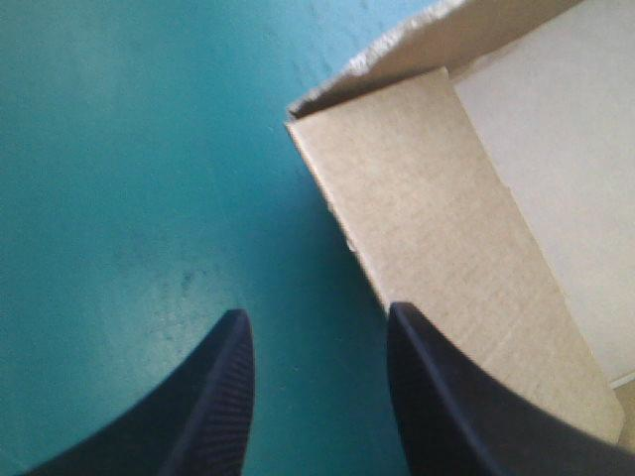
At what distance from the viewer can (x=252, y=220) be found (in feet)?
0.913

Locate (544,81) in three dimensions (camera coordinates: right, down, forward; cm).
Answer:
(12.0, -6.8, 25.7)

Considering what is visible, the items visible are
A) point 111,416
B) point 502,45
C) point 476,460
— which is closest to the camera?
point 476,460

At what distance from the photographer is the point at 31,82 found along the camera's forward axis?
0.950 ft

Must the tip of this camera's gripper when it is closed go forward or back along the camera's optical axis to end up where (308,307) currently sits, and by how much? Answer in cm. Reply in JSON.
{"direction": "forward", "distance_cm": 15.6}

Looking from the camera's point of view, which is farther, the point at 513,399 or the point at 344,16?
the point at 344,16

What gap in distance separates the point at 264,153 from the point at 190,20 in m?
0.085

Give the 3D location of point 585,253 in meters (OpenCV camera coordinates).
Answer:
(0.142, 0.021, 0.259)

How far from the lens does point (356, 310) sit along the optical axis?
27.3 cm

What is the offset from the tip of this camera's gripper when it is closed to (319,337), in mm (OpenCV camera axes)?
(2, 38, 156)

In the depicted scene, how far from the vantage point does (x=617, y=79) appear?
0.830 feet

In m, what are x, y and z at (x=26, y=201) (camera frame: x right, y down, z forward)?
(-0.170, -0.007, 0.293)

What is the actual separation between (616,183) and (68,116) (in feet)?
0.994

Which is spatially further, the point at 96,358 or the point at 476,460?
the point at 96,358

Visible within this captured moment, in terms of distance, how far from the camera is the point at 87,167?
28.8 centimetres

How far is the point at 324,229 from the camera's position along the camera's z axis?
27.4 cm

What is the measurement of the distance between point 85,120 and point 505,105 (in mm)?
235

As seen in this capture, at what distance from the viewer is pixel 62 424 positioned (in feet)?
0.969

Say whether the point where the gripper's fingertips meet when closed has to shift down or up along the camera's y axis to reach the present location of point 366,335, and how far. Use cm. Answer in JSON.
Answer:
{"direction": "down", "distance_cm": 3.6}

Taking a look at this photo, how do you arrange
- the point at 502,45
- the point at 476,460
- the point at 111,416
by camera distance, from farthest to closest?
the point at 111,416 > the point at 502,45 > the point at 476,460

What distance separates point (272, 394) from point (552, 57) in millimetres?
236

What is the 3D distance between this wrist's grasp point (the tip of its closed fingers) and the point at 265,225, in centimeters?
16.2

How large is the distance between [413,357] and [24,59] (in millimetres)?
296

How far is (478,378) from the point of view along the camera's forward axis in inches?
3.26

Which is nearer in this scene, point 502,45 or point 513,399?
point 513,399

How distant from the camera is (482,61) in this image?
0.842 feet

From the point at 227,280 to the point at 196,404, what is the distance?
20.7cm
